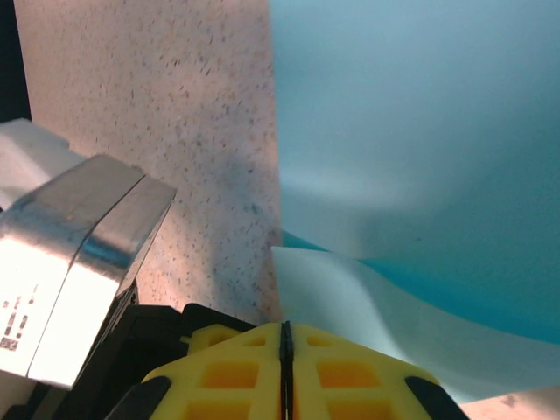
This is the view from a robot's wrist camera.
Seen from the camera, the sheet at pixel x=420, y=131 lies at a depth of 0.09 m.
A straight line from the spot at pixel x=299, y=78 to the sheet at pixel x=420, y=131 would be 0.05 m long.
As the crow flies, the spot at pixel x=320, y=64 to the spot at pixel x=353, y=350 is 0.09 m.
From where the picture was taken, the spot at pixel x=299, y=78 is about 0.12 m away.
Between the spot at pixel x=108, y=84 and the spot at pixel x=320, y=64, the one that comes first in depth is the spot at pixel x=320, y=64.
